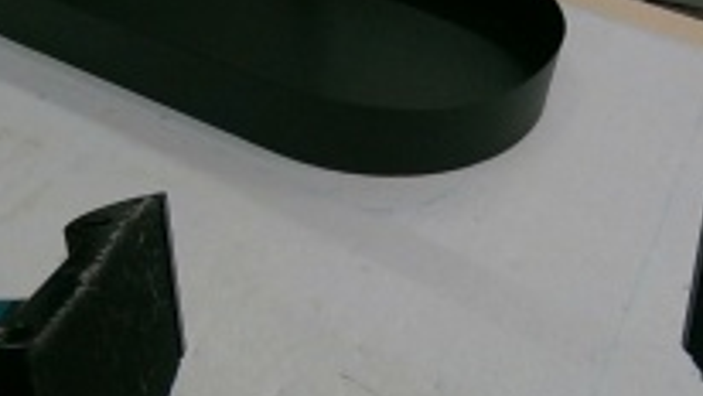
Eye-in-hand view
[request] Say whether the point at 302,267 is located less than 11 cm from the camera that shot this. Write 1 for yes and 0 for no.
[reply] 0
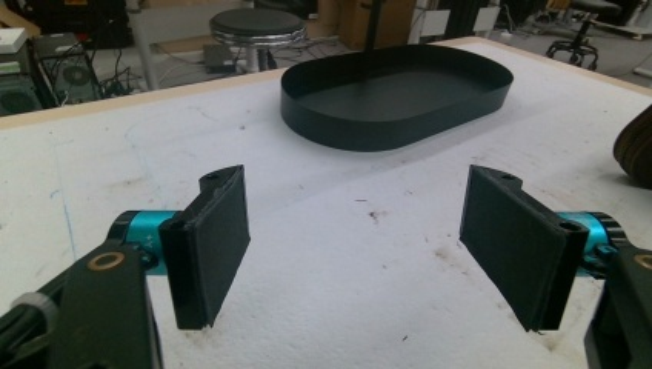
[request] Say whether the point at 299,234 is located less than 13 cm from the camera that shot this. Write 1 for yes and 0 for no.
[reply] 0
